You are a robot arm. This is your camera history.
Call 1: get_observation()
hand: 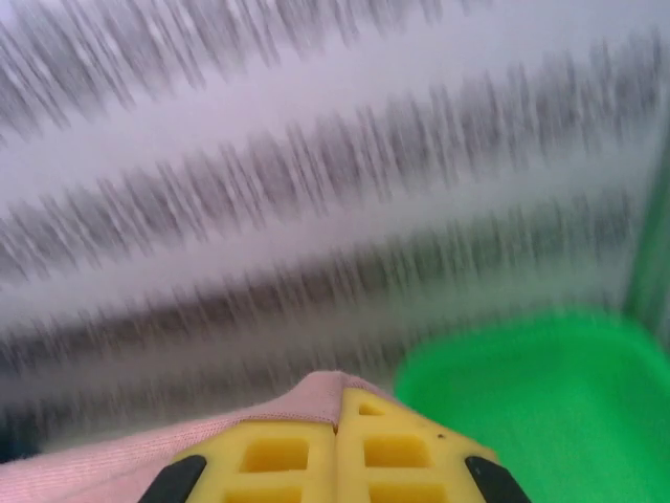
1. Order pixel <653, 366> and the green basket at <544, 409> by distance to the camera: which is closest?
pixel <653, 366>
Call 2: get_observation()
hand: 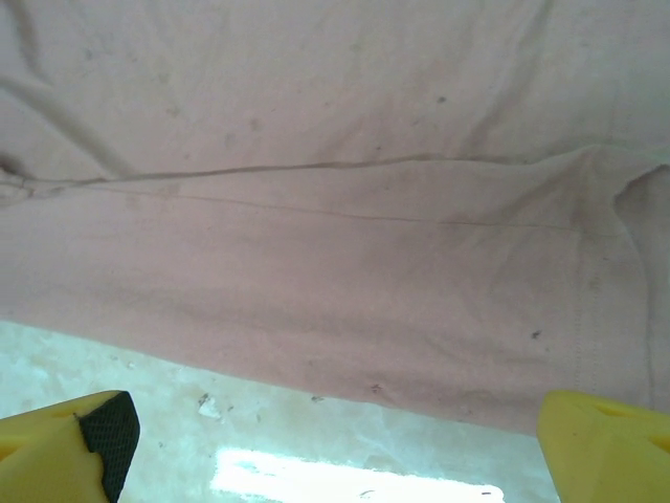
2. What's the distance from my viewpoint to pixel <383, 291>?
8.6 inches
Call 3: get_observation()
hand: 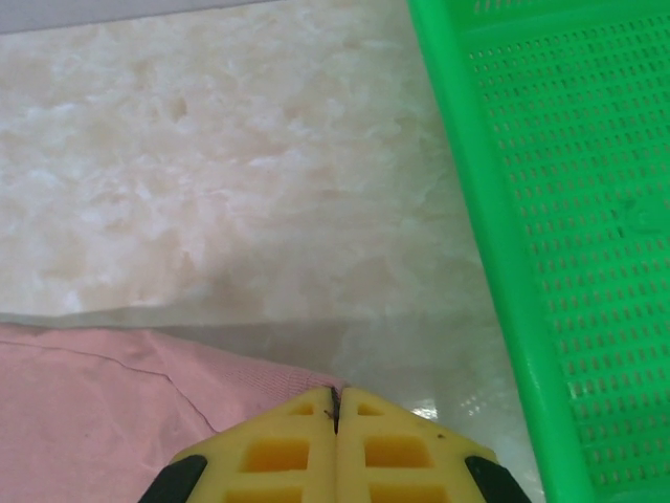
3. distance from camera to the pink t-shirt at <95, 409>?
9.4 inches
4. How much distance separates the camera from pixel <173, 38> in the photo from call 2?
11.4 inches
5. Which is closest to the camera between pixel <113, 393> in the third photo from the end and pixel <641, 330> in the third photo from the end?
pixel <641, 330> in the third photo from the end
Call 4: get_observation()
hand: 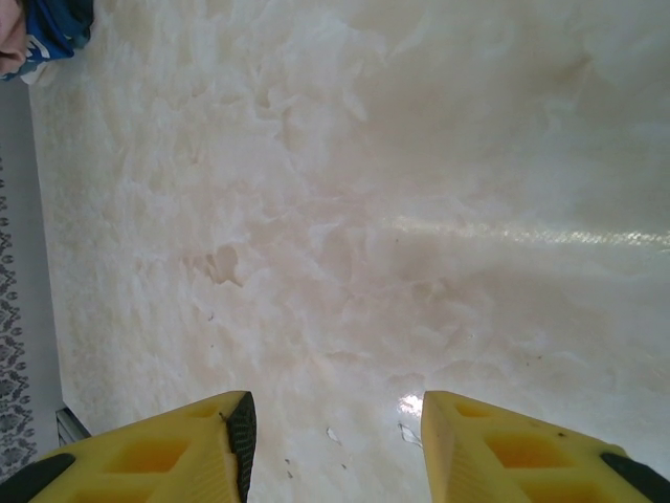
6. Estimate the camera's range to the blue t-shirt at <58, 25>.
15.1 inches
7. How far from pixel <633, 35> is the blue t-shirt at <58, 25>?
18.3 inches
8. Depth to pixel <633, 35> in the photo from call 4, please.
4.4 inches
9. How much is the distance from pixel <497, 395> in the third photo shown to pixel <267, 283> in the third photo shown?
5.9 inches
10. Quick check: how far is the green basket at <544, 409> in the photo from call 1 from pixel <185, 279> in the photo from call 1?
17.1 inches
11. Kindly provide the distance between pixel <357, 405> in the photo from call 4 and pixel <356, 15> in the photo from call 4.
7.1 inches
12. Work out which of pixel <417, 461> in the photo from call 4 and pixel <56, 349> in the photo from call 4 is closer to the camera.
pixel <417, 461> in the photo from call 4
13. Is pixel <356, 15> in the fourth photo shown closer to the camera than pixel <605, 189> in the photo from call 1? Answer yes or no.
yes
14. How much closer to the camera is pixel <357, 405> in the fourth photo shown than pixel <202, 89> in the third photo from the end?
2.9 inches
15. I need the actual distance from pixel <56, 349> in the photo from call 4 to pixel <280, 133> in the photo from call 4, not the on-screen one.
27.6 inches
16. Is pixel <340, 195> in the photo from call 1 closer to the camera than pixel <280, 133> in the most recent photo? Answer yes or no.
no
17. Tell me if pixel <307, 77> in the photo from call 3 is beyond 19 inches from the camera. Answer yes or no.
no
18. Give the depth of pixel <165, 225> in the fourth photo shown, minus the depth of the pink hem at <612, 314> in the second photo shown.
5.8 inches
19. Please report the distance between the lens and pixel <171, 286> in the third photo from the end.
10.3 inches
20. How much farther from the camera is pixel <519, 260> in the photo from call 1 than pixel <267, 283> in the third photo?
6.7 inches
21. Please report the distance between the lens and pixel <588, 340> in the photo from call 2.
7.3 inches
